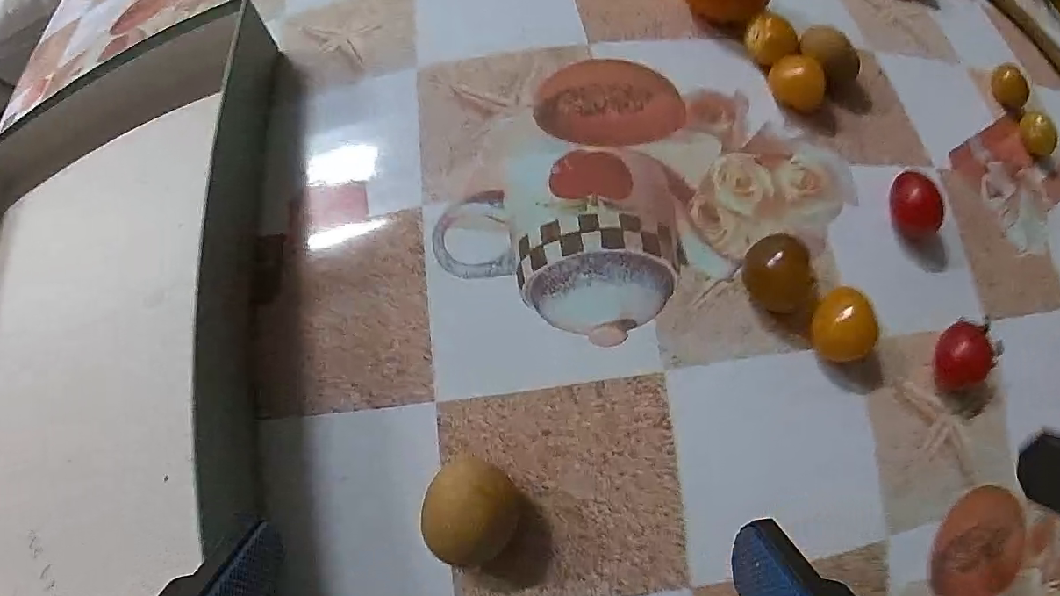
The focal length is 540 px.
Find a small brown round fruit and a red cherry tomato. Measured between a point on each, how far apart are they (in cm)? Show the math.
Small brown round fruit: at (472, 499), depth ~ 12.7 cm
Red cherry tomato: at (916, 202), depth ~ 13.4 cm
Offset in the image plane ~ 16.6 cm
Depth offset = 13.4 - 12.7 = 0.7 cm
Straight-line distance = sqrt(offset in the image plane**2 + depth offset**2) = sqrt(16.6**2 + 0.7**2) = 16.6 cm
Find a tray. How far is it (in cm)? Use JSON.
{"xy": [87, 420], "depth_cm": 16.2}
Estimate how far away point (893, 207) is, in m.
0.142
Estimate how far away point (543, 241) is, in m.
0.162
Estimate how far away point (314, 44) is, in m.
0.195
